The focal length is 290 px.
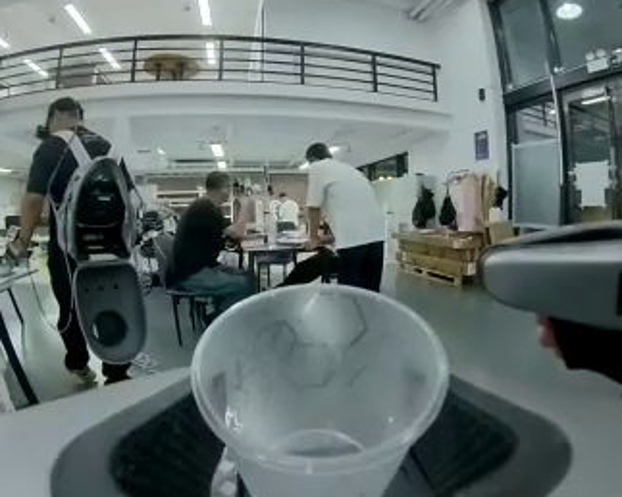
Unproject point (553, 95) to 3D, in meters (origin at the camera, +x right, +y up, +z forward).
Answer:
(3.198, 1.953, 2.855)

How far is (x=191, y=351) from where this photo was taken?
1.937 meters

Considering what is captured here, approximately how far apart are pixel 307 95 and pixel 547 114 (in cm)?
345.6

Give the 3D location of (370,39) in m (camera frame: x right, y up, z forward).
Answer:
(1.043, 3.599, 4.260)

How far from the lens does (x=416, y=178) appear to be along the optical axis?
5073mm

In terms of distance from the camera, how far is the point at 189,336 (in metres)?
2.180

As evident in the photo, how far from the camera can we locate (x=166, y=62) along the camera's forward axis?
359.2 cm

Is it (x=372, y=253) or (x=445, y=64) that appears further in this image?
(x=445, y=64)

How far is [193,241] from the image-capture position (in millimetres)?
1942

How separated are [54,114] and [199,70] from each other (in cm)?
343.4

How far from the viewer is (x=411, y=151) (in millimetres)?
5752

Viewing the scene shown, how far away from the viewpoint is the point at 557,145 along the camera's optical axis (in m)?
3.010

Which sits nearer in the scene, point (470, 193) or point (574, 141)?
point (574, 141)

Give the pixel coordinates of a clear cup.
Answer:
[318,397]

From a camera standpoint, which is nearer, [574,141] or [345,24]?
[574,141]

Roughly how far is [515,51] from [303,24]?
11.233ft

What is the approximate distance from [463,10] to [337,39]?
88.45 inches

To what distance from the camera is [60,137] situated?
1.005 m
